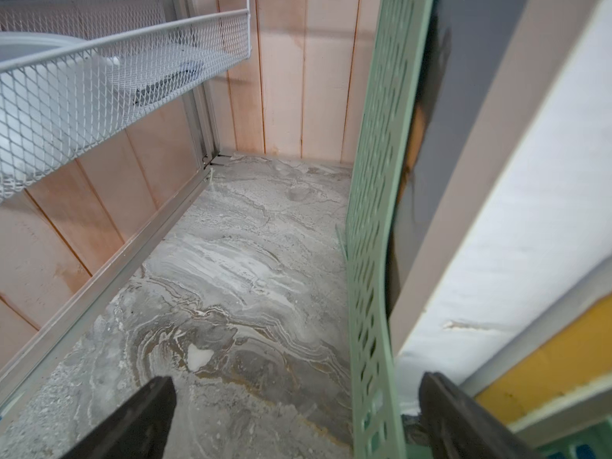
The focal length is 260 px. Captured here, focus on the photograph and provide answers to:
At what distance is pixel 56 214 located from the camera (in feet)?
0.79

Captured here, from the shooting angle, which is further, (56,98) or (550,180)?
(56,98)

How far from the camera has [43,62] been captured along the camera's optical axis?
118 mm

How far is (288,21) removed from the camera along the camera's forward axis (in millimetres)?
348

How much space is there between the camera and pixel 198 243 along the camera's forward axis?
0.29m

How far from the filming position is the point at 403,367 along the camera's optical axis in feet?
0.39

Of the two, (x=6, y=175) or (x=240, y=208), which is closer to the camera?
(x=6, y=175)

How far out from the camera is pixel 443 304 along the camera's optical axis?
0.287 feet

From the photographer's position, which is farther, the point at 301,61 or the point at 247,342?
the point at 301,61

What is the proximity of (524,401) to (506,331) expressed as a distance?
0.094 ft

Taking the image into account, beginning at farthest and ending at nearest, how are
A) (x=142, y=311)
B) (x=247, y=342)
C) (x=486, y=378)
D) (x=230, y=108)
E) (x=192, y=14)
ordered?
(x=230, y=108) > (x=192, y=14) > (x=142, y=311) > (x=247, y=342) > (x=486, y=378)

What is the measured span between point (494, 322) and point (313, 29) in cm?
38.0

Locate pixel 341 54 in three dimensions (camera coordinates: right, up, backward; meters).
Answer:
(0.046, 0.220, -0.359)

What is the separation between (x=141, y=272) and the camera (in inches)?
10.19

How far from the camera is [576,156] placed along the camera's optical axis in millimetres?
55

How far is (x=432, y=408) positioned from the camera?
0.08m

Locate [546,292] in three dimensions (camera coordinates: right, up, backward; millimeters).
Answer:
(72, -18, -81)

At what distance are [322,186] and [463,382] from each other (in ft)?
0.91

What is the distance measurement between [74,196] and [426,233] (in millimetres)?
322

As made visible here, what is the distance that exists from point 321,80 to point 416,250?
35.2 centimetres

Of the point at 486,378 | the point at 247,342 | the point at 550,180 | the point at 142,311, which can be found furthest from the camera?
the point at 142,311

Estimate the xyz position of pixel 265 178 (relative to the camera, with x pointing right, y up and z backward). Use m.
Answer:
(-0.060, 0.068, -0.377)

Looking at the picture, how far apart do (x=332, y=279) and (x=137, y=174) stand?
26.5cm
